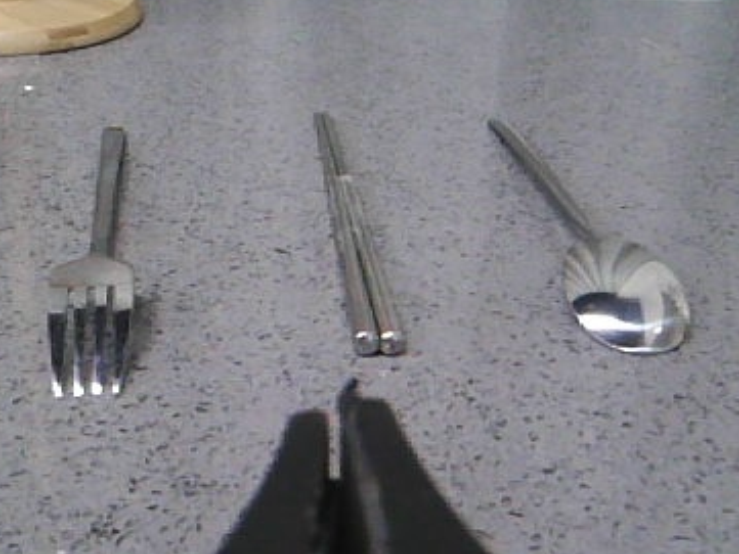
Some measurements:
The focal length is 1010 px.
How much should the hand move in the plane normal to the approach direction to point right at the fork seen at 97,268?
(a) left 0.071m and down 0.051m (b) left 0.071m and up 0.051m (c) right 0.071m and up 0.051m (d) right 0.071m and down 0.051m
a
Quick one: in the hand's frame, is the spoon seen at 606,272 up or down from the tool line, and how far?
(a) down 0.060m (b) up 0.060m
a
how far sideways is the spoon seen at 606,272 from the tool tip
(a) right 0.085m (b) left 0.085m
a
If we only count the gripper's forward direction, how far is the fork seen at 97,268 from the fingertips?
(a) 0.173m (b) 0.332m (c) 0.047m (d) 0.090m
a
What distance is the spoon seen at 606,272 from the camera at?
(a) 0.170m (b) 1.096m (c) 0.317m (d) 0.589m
c
